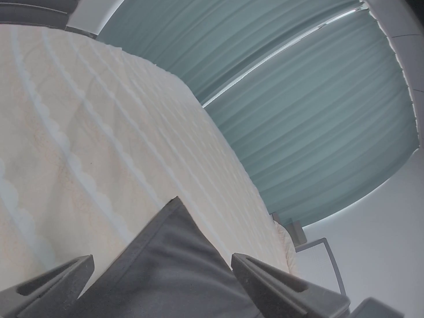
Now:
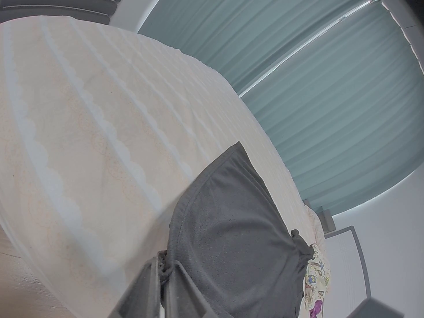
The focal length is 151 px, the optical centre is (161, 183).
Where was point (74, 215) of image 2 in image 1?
out of view
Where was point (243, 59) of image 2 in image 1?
[211, 64]
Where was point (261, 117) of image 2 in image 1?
[229, 128]
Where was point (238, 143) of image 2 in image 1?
[176, 200]
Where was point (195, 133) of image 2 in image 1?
[49, 229]
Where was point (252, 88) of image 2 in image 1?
[218, 96]
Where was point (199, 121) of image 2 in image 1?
[80, 184]
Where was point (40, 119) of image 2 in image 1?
out of view
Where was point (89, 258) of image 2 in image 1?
out of view
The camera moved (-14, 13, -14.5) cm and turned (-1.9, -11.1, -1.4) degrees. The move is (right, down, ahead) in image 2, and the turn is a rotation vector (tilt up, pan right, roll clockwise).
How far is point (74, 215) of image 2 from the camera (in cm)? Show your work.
Same point in image 1: out of view, so can't triangulate
Depth by eye ≈ 10.7 cm
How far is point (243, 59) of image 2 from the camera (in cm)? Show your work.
Same point in image 1: (211, 64)
Lens distortion: too large to triangulate
Depth by eye ≈ 108.7 cm
